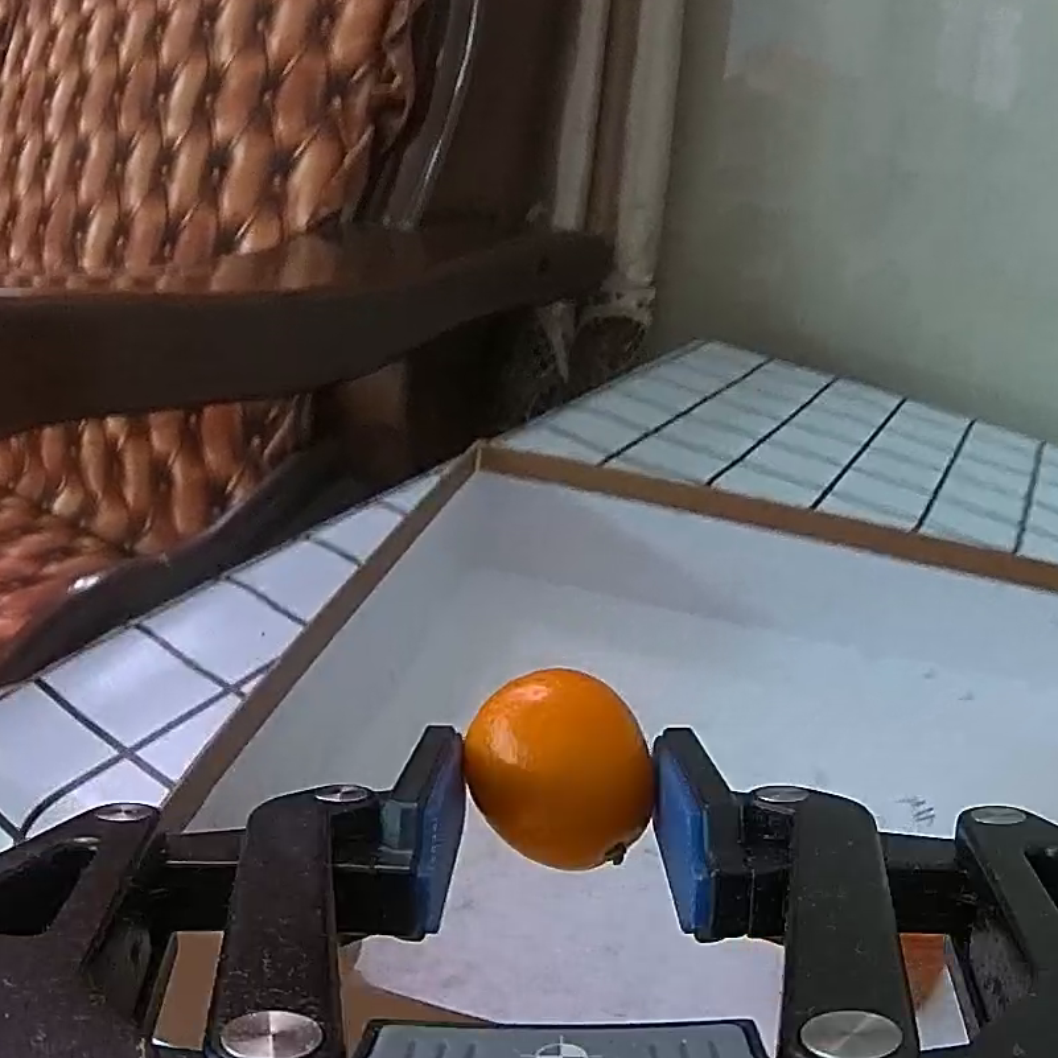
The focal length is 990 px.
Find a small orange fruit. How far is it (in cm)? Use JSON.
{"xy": [559, 766], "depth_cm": 13.5}
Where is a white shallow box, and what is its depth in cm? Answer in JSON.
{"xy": [896, 671], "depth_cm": 30.7}
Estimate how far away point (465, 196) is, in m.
0.574
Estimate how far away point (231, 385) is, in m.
0.378
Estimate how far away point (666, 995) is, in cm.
19.4
